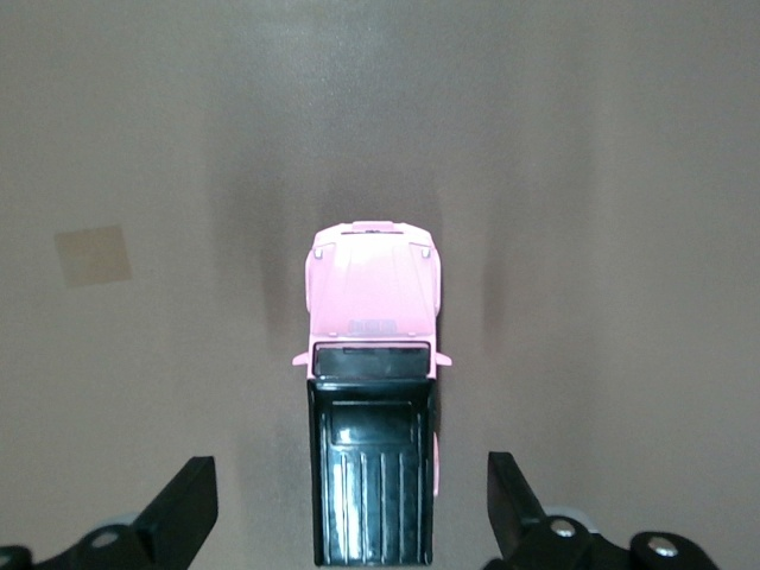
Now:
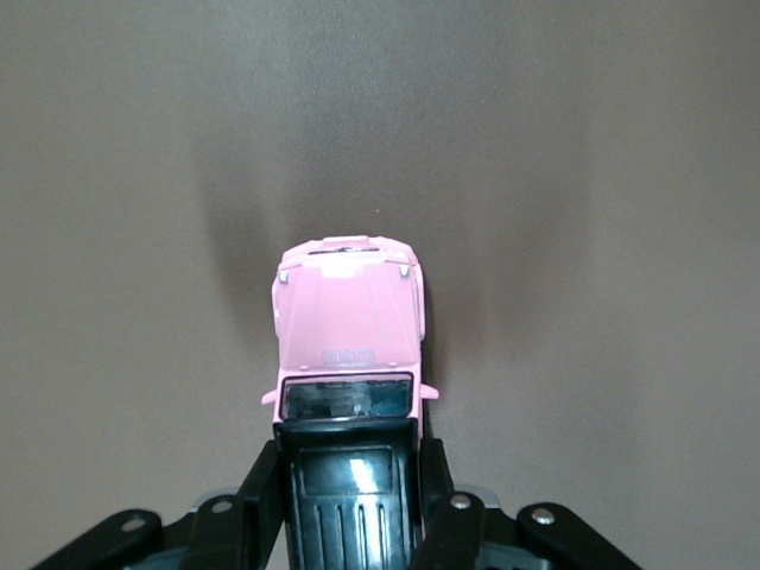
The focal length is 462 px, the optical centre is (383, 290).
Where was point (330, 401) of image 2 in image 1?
moved
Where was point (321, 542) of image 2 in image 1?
moved
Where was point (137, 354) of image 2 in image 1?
out of view
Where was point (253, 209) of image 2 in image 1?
out of view
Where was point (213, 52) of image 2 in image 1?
[300, 548]
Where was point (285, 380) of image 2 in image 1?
moved
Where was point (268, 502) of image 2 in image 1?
on the gripper
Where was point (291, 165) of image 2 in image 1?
out of view
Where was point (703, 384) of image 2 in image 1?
out of view
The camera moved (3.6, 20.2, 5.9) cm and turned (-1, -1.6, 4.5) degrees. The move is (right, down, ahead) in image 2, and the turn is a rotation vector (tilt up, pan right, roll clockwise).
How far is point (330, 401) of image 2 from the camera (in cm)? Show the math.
Same point in image 1: it moved, so can't triangulate
Estimated depth ~ 13.8 cm
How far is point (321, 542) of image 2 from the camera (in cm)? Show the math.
Same point in image 1: it moved, so can't triangulate
Estimated depth ~ 13.2 cm
